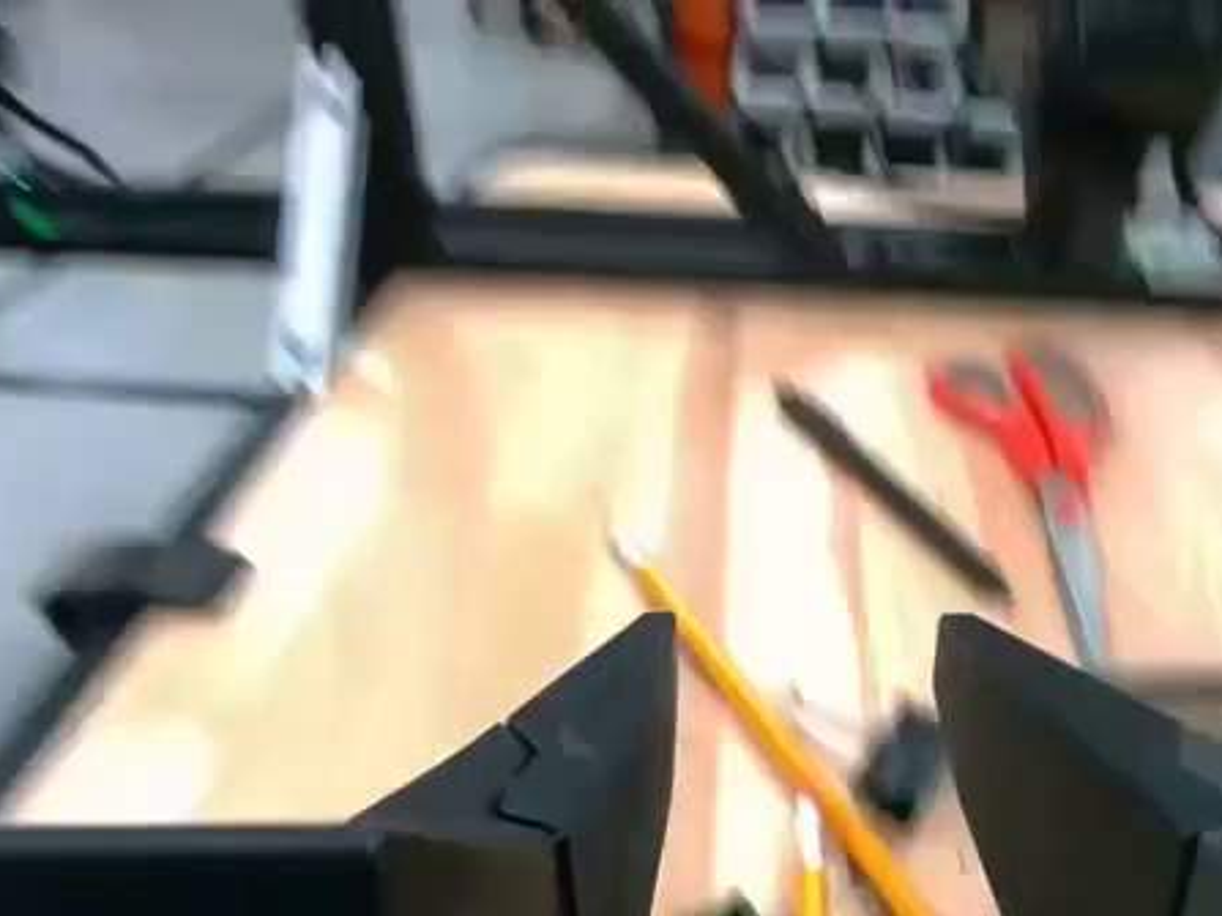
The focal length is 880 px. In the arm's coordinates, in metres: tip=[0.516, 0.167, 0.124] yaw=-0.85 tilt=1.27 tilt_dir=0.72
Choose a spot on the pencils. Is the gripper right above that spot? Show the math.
Pencils: at (744, 717)
Going straight down, the gripper lands: below the image
Offset right in the image ~ -0.004 m
Offset up in the image ~ 0.086 m
Image right, in the arm's axes = (cos(yaw), sin(yaw)) = (cos(-0.85), sin(-0.85)) = (0.660, -0.751)
Image up, in the arm's axes = (-sin(yaw), cos(yaw)) = (0.751, 0.660)
Move = offset right * image right + offset up * image up = -0.004 * (0.660, -0.751) + 0.086 * (0.751, 0.660) = (0.062, 0.060) m
Goal = tip + move = (0.516, 0.167) + (0.062, 0.060) = (0.578, 0.227) m
Length of the move = sqrt(0.062**2 + 0.060**2) = 0.086 m
Lined up (within 0.02 m)? 0.086 >= 0.02, so no
